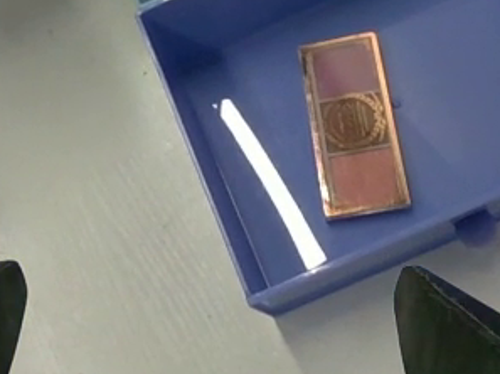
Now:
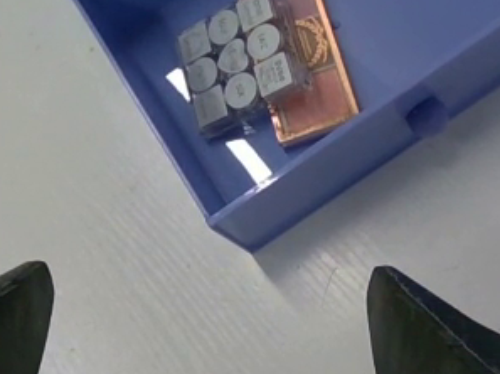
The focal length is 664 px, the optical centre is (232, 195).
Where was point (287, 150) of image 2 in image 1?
[330, 224]
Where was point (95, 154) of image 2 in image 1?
[132, 182]
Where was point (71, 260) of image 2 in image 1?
[92, 285]
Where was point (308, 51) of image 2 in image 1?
[365, 127]
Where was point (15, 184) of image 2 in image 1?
[47, 196]
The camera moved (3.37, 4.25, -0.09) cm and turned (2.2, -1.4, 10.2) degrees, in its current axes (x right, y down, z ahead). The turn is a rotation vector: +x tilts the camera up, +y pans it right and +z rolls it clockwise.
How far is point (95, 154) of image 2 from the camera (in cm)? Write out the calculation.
Same point in image 1: (132, 182)
Lens distortion: small
Without the rotation = (132, 182) rotated by (-2.2, 1.4, -10.2) degrees = (150, 224)
Shift in y = 224 - 154 = 70 px
Pixels from centre = 224 - 195 = 29 px
Depth = (focal length · move down - pixels from centre · move ahead) / shift = (664 · 4.25 - 29 · (-0.09)) / 70 = (2822 - (-2.61)) / 70 = 2824.61 / 70 = 40.4 cm
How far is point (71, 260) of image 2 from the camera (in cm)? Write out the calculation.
Same point in image 1: (92, 285)
Lens distortion: small
Without the rotation = (92, 285) rotated by (-2.2, 1.4, -10.2) degrees = (128, 333)
Shift in y = 333 - 260 = 73 px
Pixels from centre = 333 - 195 = 138 px
Depth = (focal length · move down - pixels from centre · move ahead) / shift = (664 · 4.25 - 138 · (-0.09)) / 73 = (2822 - (-12.42)) / 73 = 2834.42 / 73 = 38.8 cm
